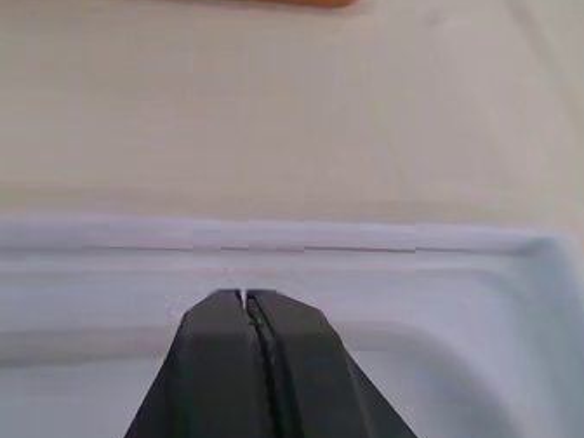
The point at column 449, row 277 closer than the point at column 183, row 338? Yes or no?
no
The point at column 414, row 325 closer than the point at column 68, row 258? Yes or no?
no
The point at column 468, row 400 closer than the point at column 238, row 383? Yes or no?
no
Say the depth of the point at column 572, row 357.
Roughly 7.4 inches.
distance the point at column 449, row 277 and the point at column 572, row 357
About 1.6 inches.
